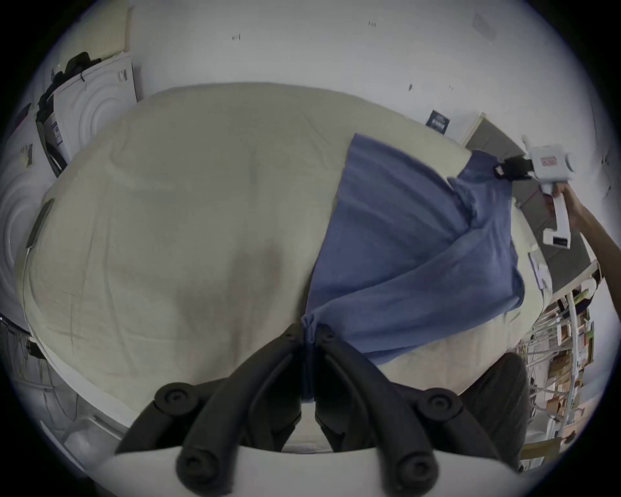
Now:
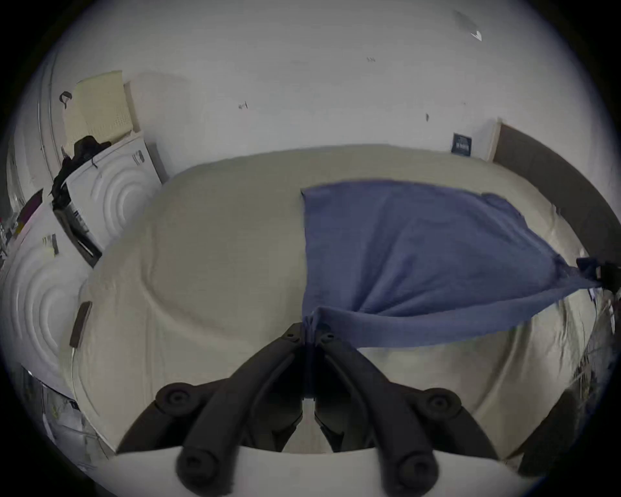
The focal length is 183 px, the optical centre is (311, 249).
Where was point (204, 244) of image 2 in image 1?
[173, 129]
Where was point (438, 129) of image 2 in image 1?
[419, 102]
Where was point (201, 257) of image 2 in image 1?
[168, 136]
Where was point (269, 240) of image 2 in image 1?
[233, 126]
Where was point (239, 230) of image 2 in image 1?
[208, 121]
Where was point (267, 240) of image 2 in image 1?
[231, 126]
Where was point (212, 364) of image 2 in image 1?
[154, 202]
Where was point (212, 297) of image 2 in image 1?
[171, 158]
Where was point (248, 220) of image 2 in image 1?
[218, 116]
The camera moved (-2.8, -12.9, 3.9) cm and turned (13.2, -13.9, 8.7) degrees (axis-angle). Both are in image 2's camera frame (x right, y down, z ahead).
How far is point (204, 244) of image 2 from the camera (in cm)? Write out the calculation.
In image 1: (173, 129)
Lens distortion: too large to triangulate
Depth by eye ~ 33.6 cm
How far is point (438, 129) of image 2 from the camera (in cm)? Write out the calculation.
In image 1: (419, 102)
Lens distortion: too large to triangulate
Depth by eye ~ 75.2 cm
